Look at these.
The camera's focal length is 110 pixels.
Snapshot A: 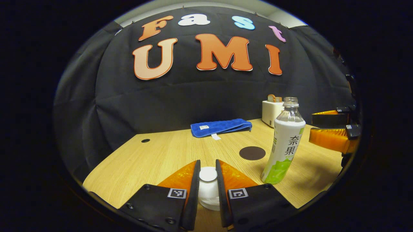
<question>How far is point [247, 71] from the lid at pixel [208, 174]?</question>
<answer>They're about 0.651 m apart.</answer>
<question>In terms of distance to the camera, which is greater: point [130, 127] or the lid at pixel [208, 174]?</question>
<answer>I think point [130, 127].</answer>
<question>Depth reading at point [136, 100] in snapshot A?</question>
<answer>About 0.532 m from the camera.</answer>
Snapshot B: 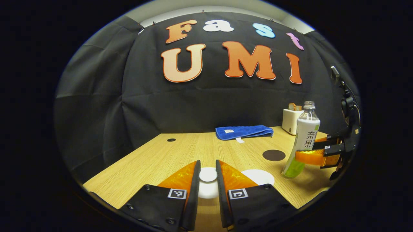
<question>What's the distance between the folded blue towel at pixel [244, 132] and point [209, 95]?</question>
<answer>Best guess: 0.332 m.</answer>
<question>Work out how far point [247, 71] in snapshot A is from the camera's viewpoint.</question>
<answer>About 0.545 m from the camera.</answer>
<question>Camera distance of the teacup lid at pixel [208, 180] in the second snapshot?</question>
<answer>The depth is 0.094 m.</answer>
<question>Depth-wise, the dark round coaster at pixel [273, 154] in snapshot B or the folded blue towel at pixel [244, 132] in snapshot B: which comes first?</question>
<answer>Pretty sure it's the dark round coaster.</answer>
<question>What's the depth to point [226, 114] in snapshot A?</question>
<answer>About 0.652 m from the camera.</answer>
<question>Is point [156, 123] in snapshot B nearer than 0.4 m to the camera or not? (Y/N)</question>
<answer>N.</answer>
